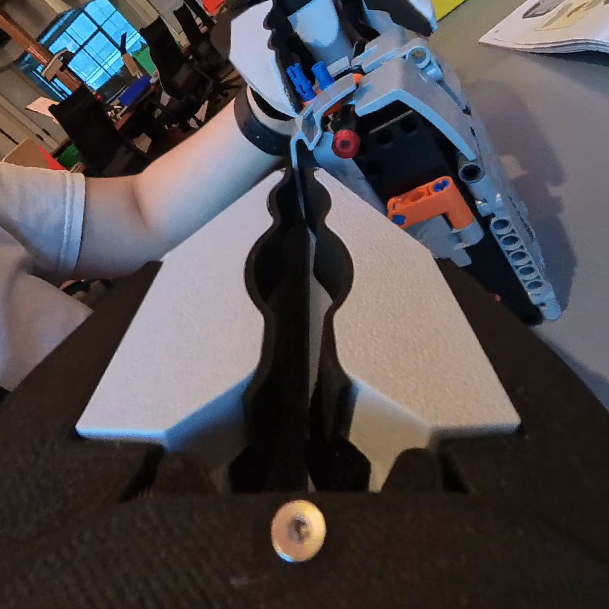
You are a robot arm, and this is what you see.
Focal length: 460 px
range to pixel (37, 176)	404 millimetres.
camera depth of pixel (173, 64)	3189 millimetres.
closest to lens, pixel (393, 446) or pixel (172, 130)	Pixel (393, 446).
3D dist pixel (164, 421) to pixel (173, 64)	3765 millimetres.
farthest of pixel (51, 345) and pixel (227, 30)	Pixel (51, 345).
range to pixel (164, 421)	70 millimetres.
